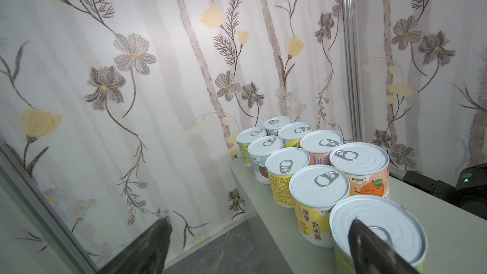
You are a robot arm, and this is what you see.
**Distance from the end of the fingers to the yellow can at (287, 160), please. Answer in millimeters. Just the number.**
213

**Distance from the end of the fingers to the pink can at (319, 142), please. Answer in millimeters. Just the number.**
256

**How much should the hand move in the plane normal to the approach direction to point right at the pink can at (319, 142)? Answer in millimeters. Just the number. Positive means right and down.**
114, 87

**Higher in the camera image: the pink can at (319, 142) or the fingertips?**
the pink can at (319, 142)

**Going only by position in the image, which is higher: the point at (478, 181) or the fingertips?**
the point at (478, 181)

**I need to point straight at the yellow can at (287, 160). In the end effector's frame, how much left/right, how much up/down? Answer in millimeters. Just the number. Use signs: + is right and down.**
52, 100

